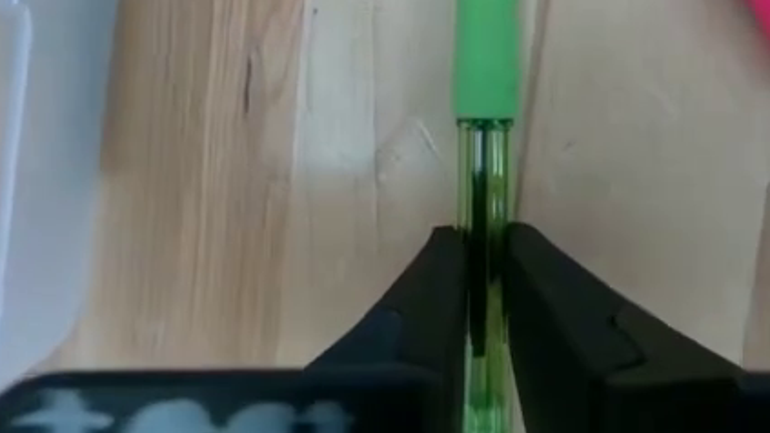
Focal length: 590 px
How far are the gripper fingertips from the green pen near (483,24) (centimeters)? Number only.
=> 4.4
